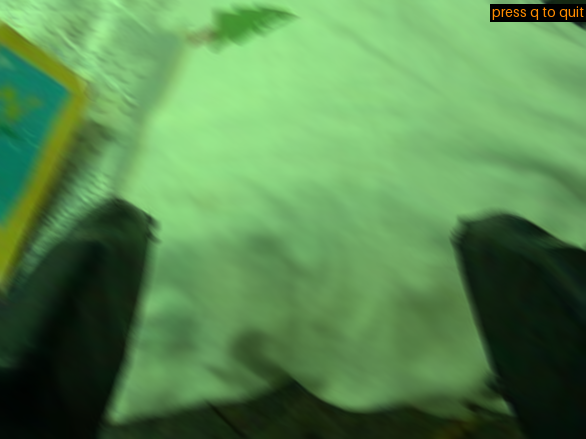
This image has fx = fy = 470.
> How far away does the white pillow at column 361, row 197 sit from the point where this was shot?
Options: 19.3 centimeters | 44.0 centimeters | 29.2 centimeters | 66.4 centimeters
19.3 centimeters
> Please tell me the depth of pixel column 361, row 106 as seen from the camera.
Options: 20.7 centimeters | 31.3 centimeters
20.7 centimeters
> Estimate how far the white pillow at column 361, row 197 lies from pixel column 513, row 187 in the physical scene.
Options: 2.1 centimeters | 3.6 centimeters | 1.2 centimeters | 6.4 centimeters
6.4 centimeters
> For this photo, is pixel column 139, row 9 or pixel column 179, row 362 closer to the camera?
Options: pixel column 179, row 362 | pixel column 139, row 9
pixel column 179, row 362
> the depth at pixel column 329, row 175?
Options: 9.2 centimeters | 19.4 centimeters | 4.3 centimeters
19.4 centimeters
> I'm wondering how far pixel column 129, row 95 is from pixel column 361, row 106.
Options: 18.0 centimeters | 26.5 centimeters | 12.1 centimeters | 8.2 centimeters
26.5 centimeters
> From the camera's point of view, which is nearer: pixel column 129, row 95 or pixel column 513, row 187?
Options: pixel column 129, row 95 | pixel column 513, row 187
pixel column 513, row 187
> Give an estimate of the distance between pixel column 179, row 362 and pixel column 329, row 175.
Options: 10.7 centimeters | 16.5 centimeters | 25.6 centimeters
10.7 centimeters
